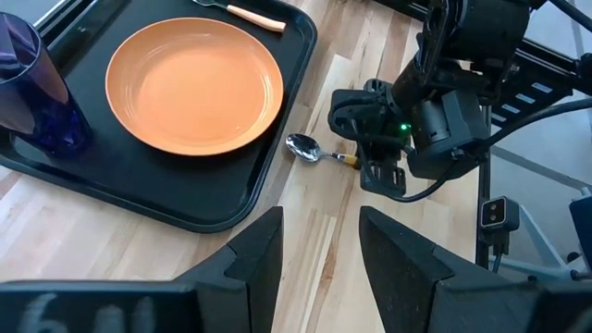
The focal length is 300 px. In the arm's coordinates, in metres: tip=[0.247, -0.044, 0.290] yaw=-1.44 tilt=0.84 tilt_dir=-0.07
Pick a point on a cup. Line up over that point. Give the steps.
Cup: pixel (42, 116)
Going straight down, the gripper lands at: (253, 292)
Gap right in the picture ≈ -0.245 m
Gap up in the picture ≈ 0.159 m
Picture right, in the arm's axes = (cos(yaw), sin(yaw)) = (cos(-1.44), sin(-1.44)) = (0.130, -0.991)
Picture up, in the arm's axes = (-sin(yaw), cos(yaw)) = (0.991, 0.130)
Move = gap right × picture right + gap up × picture up = -0.245 × (0.130, -0.991) + 0.159 × (0.991, 0.130) = (0.126, 0.263) m
Target = tip + move = (0.247, -0.044) + (0.126, 0.263) = (0.373, 0.219) m
Length of the move = √(0.126² + 0.263²) = 0.292 m
Lined up already (within 0.02 m)? 0.292 ≥ 0.02, so no
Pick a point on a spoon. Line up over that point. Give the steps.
Spoon: pixel (302, 146)
Going straight down, the gripper lands at: (253, 292)
Gap right in the picture ≈ 0.060 m
Gap up in the picture ≈ 0.209 m
Picture right, in the arm's axes = (cos(yaw), sin(yaw)) = (cos(-1.44), sin(-1.44)) = (0.130, -0.991)
Picture up, in the arm's axes = (-sin(yaw), cos(yaw)) = (0.991, 0.130)
Move = gap right × picture right + gap up × picture up = 0.060 × (0.130, -0.991) + 0.209 × (0.991, 0.130) = (0.215, -0.032) m
Target = tip + move = (0.247, -0.044) + (0.215, -0.032) = (0.462, -0.076) m
Length of the move = √(0.215² + (-0.032)²) = 0.217 m
Lined up already (within 0.02 m)? 0.217 ≥ 0.02, so no
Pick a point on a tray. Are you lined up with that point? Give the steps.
Tray: pixel (194, 192)
Going straight down, the gripper lands at: (253, 292)
Gap right in the picture ≈ -0.090 m
Gap up in the picture ≈ 0.125 m
Picture right, in the arm's axes = (cos(yaw), sin(yaw)) = (cos(-1.44), sin(-1.44)) = (0.130, -0.991)
Picture up, in the arm's axes = (-sin(yaw), cos(yaw)) = (0.991, 0.130)
Move = gap right × picture right + gap up × picture up = -0.090 × (0.130, -0.991) + 0.125 × (0.991, 0.130) = (0.112, 0.105) m
Target = tip + move = (0.247, -0.044) + (0.112, 0.105) = (0.359, 0.061) m
Length of the move = √(0.112² + 0.105²) = 0.154 m
Lined up (within 0.02 m)? 0.154 ≥ 0.02, so no
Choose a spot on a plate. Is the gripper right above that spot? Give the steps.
Plate: pixel (194, 84)
Going straight down, the gripper lands at: (253, 292)
Gap right in the picture ≈ -0.117 m
Gap up in the picture ≈ 0.303 m
Picture right, in the arm's axes = (cos(yaw), sin(yaw)) = (cos(-1.44), sin(-1.44)) = (0.130, -0.991)
Picture up, in the arm's axes = (-sin(yaw), cos(yaw)) = (0.991, 0.130)
Move = gap right × picture right + gap up × picture up = -0.117 × (0.130, -0.991) + 0.303 × (0.991, 0.130) = (0.285, 0.155) m
Target = tip + move = (0.247, -0.044) + (0.285, 0.155) = (0.532, 0.111) m
Length of the move = √(0.285² + 0.155²) = 0.324 m
Lined up (within 0.02 m)? 0.324 ≥ 0.02, so no
